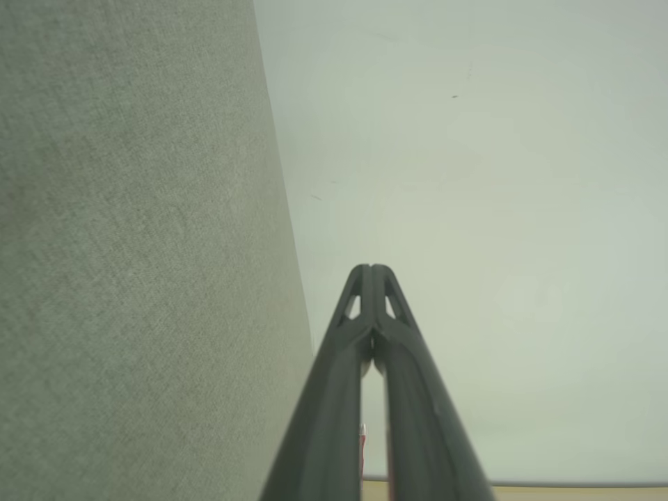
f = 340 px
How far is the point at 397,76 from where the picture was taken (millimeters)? About 485 millimeters from the camera.
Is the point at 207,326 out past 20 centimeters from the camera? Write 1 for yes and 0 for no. 1
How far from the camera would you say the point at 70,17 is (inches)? About 5.6 inches.
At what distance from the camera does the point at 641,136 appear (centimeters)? About 45.1 centimeters.
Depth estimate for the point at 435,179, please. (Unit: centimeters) That's 53.1 centimeters.
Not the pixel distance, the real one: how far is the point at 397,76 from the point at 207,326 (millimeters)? Just about 428 millimeters.
